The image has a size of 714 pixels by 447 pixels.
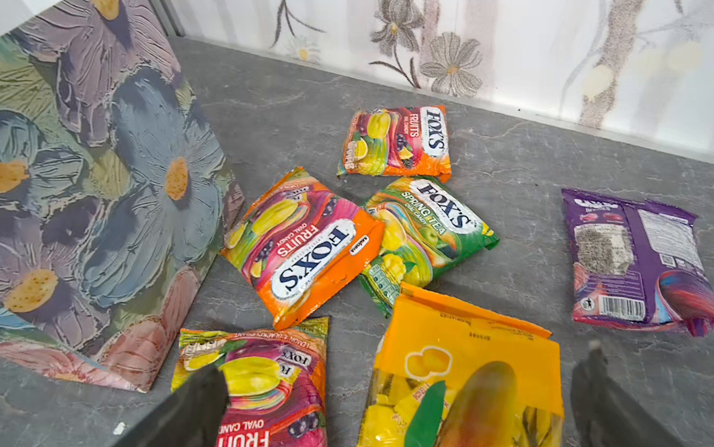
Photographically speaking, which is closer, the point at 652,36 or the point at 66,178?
the point at 66,178

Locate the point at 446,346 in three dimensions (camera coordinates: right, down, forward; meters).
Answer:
(0.070, 0.085, 0.289)

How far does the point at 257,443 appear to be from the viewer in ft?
0.974

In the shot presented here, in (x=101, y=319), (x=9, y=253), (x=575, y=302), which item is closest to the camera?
(x=9, y=253)

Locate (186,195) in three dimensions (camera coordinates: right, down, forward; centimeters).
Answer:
(-15.7, -2.7, 36.1)

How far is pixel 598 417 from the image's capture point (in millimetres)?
88

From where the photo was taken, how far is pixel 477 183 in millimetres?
453

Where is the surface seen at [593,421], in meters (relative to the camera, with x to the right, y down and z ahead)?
(0.057, 0.044, 0.090)

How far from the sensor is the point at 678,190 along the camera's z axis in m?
0.413

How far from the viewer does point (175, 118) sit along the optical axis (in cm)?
33.2

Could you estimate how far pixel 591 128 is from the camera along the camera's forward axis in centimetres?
50.8

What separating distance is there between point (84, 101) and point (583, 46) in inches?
20.79

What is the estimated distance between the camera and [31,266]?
0.228 meters

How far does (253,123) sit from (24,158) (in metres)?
0.378

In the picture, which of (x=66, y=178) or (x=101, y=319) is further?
(x=101, y=319)

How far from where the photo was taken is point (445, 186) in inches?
17.80

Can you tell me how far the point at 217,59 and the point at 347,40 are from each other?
0.848 ft

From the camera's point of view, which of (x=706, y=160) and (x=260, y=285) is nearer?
(x=260, y=285)

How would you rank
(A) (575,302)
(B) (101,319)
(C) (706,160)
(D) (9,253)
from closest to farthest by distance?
1. (D) (9,253)
2. (B) (101,319)
3. (A) (575,302)
4. (C) (706,160)

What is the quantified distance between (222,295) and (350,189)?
18.1cm

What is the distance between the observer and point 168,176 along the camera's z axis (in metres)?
0.328

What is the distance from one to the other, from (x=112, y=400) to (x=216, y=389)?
0.333 meters

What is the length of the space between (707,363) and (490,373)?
8.47 inches
